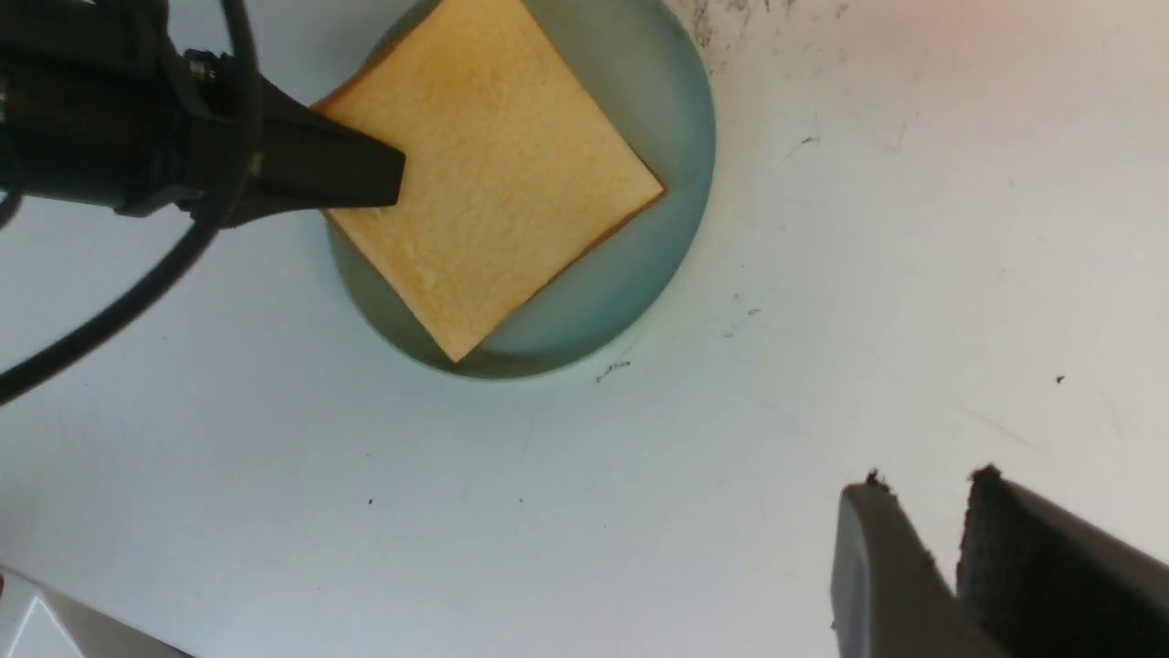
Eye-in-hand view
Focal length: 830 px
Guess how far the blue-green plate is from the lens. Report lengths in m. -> 0.359 metres.
